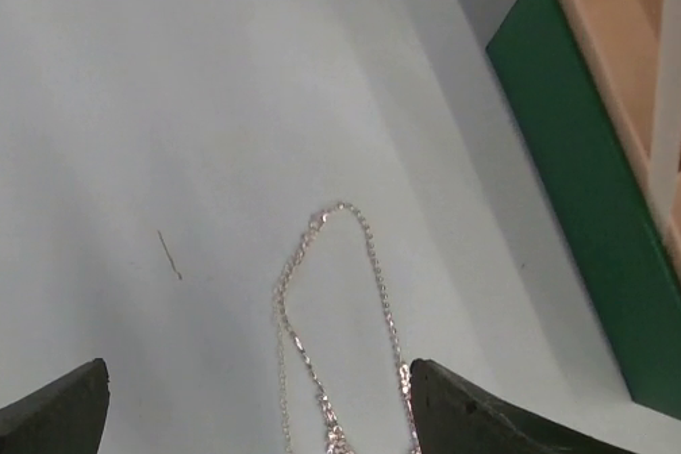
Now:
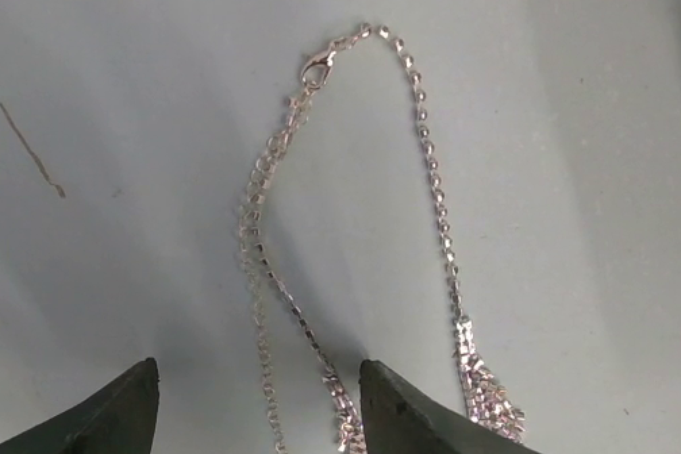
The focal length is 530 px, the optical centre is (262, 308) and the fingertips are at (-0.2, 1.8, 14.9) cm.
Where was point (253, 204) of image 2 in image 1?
[282, 288]
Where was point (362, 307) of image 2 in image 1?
[342, 352]
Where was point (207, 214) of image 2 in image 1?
[257, 292]
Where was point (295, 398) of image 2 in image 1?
[300, 413]
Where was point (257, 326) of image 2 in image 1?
[279, 362]
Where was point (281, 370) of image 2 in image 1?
[292, 392]
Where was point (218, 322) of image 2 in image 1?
[258, 356]
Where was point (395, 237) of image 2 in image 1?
[360, 311]
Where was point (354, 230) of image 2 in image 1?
[337, 306]
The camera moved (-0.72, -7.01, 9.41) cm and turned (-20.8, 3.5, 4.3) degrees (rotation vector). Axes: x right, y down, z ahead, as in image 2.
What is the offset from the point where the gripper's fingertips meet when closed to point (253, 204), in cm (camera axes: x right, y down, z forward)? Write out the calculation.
Same point in image 1: (282, 288)
Lens distortion: small
Without the rotation = (282, 288) rotated by (20.8, -3.5, -4.3) degrees = (240, 83)
Disparity in y = 83 - 204 = -121 px
Pixels from centre = 83 - 308 = -225 px
Depth = (focal length × move down - pixels from centre × move ahead) / disparity = (530 × (-7.01) - (-225) × 9.41) / (-121) = (-3715.3 - (-2117.25)) / (-121) = -1598.05 / (-121) = 13.2 cm
Right of the camera = (x - centre x) × depth / focal length = (253 - 262) × 13.2 / 530 = -0.2 cm
Down from the camera = (y - centre y) × depth / focal length = (204 - 308) × 13.2 / 530 = -2.6 cm
From the fingertips = (right, down, depth) - fingertips = (-0.2, -2.6, 13.2) - (-0.2, 1.8, 14.9) = (0.0, -4.4, -1.7) cm
Between the fingers? no
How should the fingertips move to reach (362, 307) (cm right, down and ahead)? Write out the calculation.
Same point in image 1: (342, 352)
Lens distortion: small
Without the rotation = (342, 352) rotated by (20.8, -3.5, -4.3) degrees = (307, 151)
Disparity in y = 151 - 307 = -156 px
Pixels from centre = 151 - 308 = -157 px
Depth = (focal length × move down - pixels from centre × move ahead) / disparity = (530 × (-7.01) - (-157) × 9.41) / (-156) = (-3715.3 - (-1477.37)) / (-156) = -2237.93 / (-156) = 14.3 cm
Right of the camera = (x - centre x) × depth / focal length = (362 - 262) × 14.3 / 530 = 2.7 cm
Down from the camera = (y - centre y) × depth / focal length = (307 - 308) × 14.3 / 530 = 0.0 cm
From the fingertips = (right, down, depth) - fingertips = (2.7, 0.0, 14.3) - (-0.2, 1.8, 14.9) = (2.9, -1.8, -0.6) cm
Between the fingers? maybe
